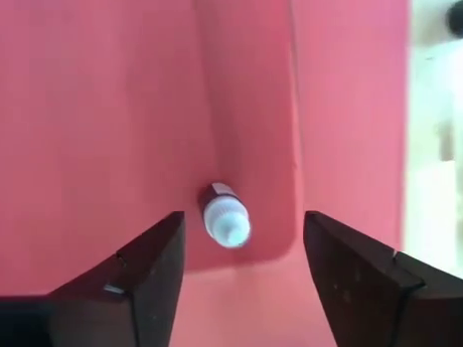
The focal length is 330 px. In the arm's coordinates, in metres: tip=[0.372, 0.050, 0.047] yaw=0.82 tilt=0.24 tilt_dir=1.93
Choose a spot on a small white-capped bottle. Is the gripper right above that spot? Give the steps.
Small white-capped bottle: pixel (225, 215)
Where the gripper would land: (245, 219)
Gap right in the image ≈ -0.008 m
Gap up in the image ≈ 0.002 m
Image right, in the arm's axes = (cos(yaw), sin(yaw)) = (cos(0.82), sin(0.82)) = (0.682, 0.731)
Image up, in the arm's axes = (-sin(yaw), cos(yaw)) = (-0.731, 0.682)
Move = gap right × image right + gap up × image up = -0.008 × (0.682, 0.731) + 0.002 × (-0.731, 0.682) = (-0.007, -0.004) m
New position = tip + move = (0.372, 0.050) + (-0.007, -0.004) = (0.365, 0.046) m
Distance to move = √((-0.007)² + (-0.004)²) = 0.008 m
Lined up (within 0.02 m)? 0.008 < 0.02, so yes
